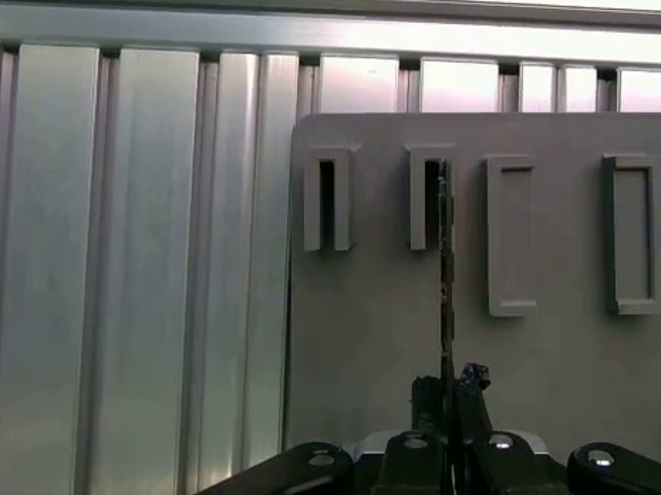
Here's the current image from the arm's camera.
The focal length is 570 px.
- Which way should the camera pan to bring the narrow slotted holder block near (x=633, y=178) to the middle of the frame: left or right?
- right
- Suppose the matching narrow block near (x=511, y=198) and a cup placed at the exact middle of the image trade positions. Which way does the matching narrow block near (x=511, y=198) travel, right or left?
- left
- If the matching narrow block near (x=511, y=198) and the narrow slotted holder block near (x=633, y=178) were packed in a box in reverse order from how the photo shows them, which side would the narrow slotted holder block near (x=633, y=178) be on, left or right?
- left
